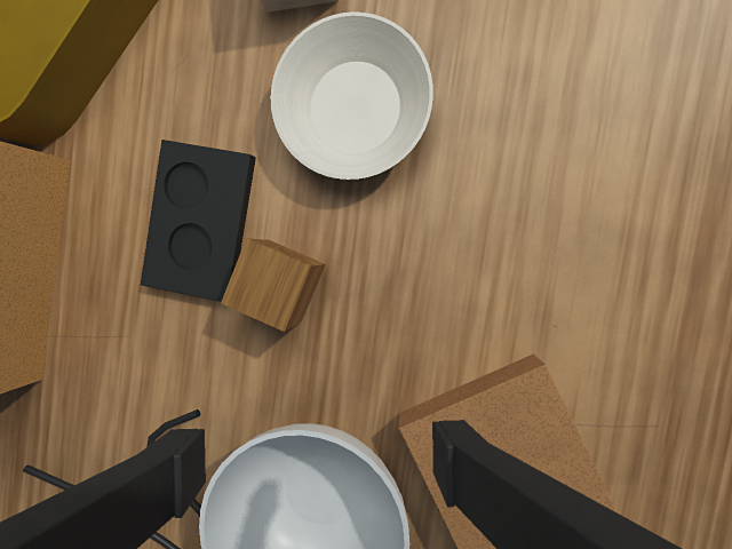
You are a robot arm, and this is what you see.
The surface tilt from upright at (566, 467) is 90°.
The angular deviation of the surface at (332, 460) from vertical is 86°.
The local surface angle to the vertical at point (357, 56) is 44°.
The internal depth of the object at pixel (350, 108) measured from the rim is 0.02 m.
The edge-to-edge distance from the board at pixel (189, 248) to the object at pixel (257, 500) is 0.09 m.
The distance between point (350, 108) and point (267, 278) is 0.12 m.
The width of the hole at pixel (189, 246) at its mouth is 0.03 m.
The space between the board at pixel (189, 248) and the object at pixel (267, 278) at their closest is 0.01 m.
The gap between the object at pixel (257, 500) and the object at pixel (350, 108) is 0.15 m.
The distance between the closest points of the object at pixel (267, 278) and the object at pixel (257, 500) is 0.05 m.
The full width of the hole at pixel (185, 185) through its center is 0.03 m.
